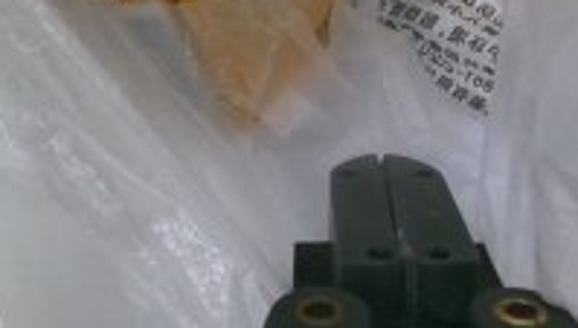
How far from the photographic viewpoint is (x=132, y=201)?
5.38 inches

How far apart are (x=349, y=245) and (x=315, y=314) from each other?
14 millimetres

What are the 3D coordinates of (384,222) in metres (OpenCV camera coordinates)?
(0.013, 0.008, 0.086)

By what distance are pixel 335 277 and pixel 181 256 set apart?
5.8cm

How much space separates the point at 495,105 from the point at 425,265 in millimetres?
77

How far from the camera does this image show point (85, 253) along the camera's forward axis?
0.451 ft

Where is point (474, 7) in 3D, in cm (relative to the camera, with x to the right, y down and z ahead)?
(4.4, -3.7, 14.7)

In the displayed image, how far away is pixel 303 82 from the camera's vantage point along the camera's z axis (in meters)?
0.141

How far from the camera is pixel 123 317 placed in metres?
0.131

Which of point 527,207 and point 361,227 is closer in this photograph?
point 361,227

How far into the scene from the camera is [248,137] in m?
0.139

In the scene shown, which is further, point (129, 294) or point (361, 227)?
point (129, 294)

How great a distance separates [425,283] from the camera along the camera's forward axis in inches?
3.00

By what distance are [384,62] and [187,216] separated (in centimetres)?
5.8

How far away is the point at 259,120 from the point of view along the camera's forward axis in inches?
5.47

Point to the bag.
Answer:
(1,245)

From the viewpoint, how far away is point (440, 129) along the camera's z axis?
0.141 meters
